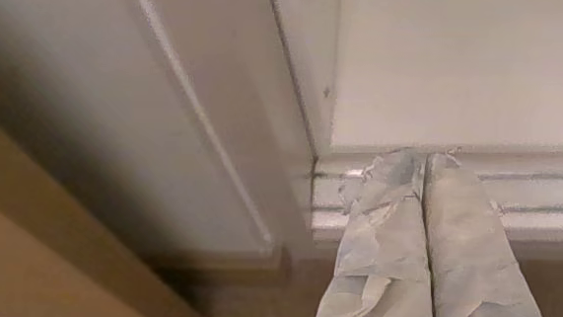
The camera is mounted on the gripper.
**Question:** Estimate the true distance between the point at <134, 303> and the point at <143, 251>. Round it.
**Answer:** 17 centimeters

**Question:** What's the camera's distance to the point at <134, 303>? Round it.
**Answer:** 52 centimeters

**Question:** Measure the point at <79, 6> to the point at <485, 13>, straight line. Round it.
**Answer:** 54 centimeters

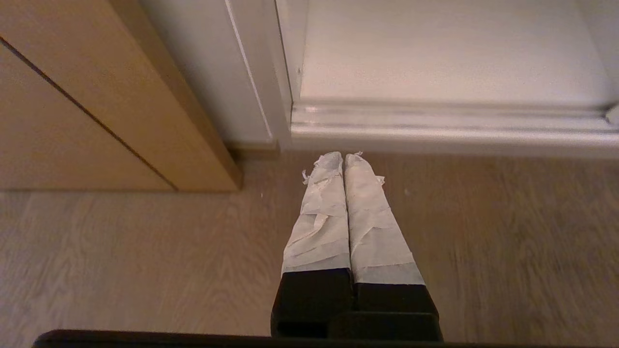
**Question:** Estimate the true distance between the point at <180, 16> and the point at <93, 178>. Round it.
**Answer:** 47 centimeters

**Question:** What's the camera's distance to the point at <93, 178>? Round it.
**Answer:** 71 centimeters

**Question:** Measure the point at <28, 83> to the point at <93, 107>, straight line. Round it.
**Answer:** 7 centimeters

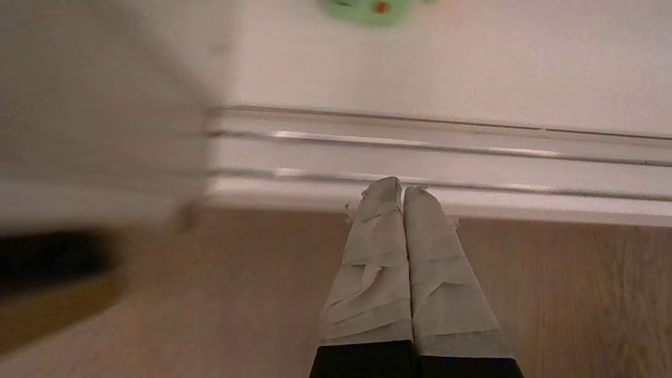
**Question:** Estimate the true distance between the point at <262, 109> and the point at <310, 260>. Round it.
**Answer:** 19 centimeters

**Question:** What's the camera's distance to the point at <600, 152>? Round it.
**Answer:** 49 centimeters

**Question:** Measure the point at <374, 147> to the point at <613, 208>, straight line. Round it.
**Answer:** 28 centimeters

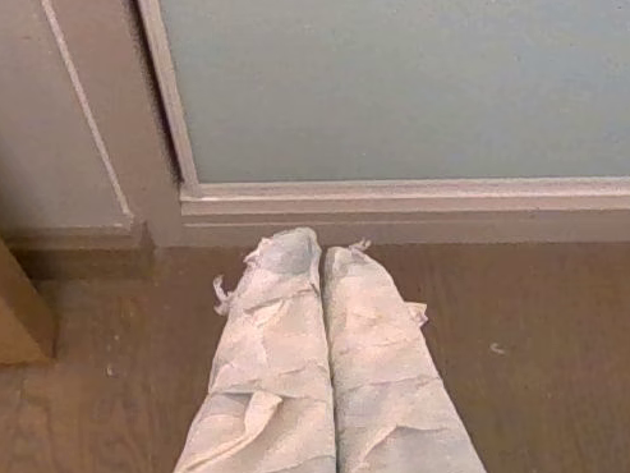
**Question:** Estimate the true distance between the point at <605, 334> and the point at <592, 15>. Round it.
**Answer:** 30 centimeters

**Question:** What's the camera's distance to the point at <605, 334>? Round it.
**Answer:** 76 centimeters

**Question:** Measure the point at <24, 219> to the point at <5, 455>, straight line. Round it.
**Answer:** 21 centimeters

